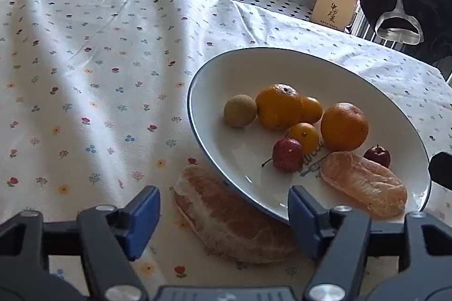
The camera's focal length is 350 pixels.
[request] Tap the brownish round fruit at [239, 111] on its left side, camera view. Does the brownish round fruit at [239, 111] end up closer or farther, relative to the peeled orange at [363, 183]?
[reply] closer
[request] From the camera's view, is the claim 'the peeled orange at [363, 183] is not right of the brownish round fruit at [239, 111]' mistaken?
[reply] yes
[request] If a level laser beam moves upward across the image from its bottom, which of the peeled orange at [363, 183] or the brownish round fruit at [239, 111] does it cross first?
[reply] the peeled orange
